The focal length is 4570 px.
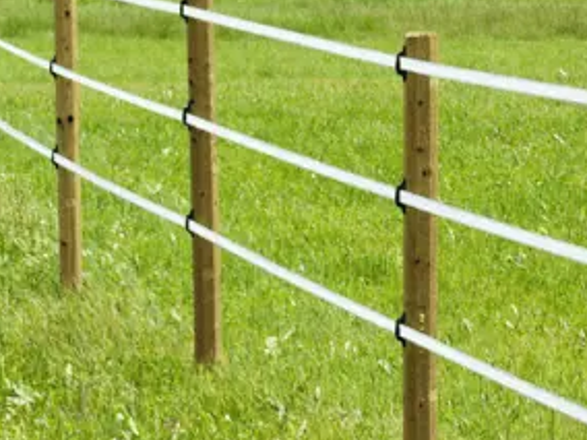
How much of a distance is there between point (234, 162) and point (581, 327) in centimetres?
1112

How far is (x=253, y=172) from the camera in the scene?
3148 centimetres

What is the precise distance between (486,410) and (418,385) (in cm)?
328

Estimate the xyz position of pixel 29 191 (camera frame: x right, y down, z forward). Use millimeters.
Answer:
(-1585, -174, 27551)

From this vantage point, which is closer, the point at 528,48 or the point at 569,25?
the point at 528,48

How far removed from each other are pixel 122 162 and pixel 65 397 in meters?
14.6

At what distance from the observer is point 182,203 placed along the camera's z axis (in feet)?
92.7

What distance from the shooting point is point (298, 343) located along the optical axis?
1973 centimetres

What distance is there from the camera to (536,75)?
46.9m

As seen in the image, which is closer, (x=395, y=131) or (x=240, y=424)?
(x=240, y=424)

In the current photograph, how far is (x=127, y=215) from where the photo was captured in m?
26.8

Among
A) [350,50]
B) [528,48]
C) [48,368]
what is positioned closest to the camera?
[350,50]

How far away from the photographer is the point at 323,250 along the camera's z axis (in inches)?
985

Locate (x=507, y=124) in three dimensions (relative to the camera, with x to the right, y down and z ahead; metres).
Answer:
(1.67, -0.74, 35.68)

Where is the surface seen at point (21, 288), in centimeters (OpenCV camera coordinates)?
(-129, 32, 2174)

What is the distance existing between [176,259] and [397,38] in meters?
41.1

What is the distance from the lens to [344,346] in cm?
1960

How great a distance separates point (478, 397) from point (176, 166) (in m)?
13.9

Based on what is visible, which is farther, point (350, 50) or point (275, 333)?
point (275, 333)

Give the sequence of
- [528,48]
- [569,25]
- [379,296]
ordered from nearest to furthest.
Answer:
[379,296], [528,48], [569,25]

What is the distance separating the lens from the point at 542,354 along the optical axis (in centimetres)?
2009

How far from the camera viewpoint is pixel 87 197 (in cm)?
2832

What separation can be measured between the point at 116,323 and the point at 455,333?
7.65ft
